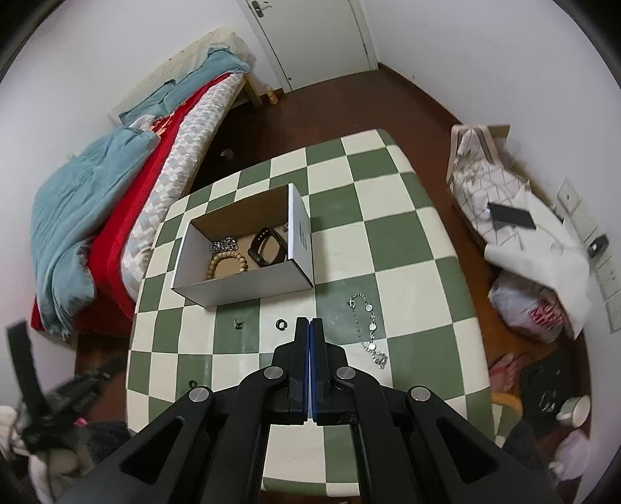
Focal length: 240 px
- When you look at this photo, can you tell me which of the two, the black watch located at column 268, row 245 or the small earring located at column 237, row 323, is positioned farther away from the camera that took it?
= black watch
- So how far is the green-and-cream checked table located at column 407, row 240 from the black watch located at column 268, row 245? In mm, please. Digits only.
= 195
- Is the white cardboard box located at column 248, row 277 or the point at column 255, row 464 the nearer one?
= point at column 255, row 464
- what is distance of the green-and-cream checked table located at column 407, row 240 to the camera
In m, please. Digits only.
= 0.280
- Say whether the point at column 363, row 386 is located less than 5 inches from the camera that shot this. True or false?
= True
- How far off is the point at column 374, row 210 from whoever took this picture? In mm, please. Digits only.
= 318
